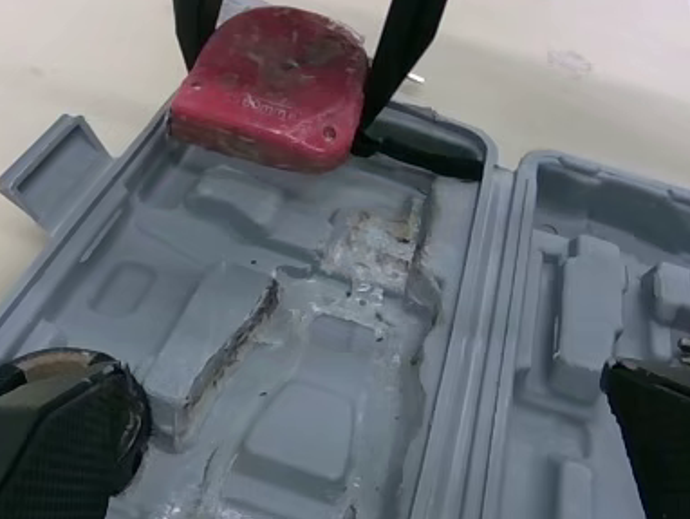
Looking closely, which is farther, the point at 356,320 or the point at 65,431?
the point at 356,320

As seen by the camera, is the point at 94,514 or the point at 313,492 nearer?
the point at 94,514

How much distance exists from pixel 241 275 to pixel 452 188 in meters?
0.089

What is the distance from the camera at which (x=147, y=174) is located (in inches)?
9.50

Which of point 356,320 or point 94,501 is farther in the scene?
point 356,320

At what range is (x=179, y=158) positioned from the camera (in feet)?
0.828

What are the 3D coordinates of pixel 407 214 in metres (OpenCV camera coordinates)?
(0.021, -0.015, 0.256)

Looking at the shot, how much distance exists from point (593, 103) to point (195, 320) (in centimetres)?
24.7

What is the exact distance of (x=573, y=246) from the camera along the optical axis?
0.249m

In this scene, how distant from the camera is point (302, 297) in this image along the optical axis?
0.715 ft

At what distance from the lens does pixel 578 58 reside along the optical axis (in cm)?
39.1

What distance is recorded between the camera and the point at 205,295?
0.203 meters

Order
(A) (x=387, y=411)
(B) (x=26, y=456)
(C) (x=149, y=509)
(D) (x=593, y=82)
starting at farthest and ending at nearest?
(D) (x=593, y=82)
(A) (x=387, y=411)
(C) (x=149, y=509)
(B) (x=26, y=456)

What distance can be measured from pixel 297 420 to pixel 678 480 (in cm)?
11.6

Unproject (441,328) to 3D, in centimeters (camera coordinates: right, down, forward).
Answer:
(2.8, 2.1, 21.1)

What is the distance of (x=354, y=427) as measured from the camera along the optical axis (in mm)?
187

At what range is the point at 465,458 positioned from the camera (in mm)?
178

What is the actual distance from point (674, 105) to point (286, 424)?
11.33 inches

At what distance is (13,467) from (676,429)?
7.4 centimetres

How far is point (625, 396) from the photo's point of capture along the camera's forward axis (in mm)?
97

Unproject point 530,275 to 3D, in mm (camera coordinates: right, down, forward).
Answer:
(59, 6, 232)

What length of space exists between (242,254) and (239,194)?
2.1cm

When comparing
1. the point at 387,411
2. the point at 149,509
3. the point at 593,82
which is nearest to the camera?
the point at 149,509
